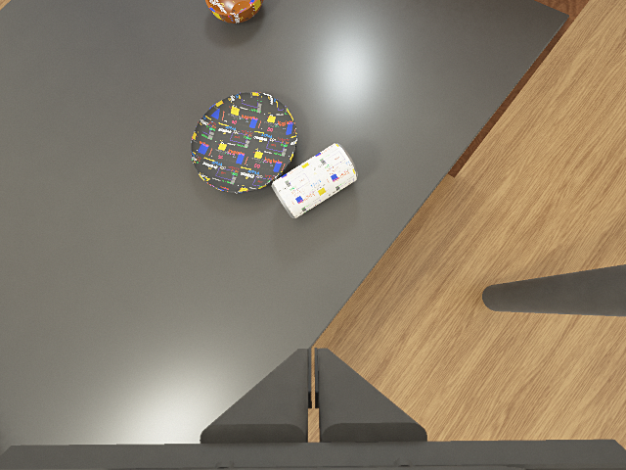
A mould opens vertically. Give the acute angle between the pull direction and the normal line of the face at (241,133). approx. 0 deg
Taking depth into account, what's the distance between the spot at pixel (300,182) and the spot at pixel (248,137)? approx. 0.173 metres
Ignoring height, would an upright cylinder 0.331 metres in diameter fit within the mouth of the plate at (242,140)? nope
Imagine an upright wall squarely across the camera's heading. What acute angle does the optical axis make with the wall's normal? approx. 75 deg
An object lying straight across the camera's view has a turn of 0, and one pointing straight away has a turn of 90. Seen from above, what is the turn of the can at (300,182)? approx. 31 deg
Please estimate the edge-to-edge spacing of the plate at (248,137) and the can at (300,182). approx. 0.012 metres
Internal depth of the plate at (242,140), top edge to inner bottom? approx. 0.023 metres
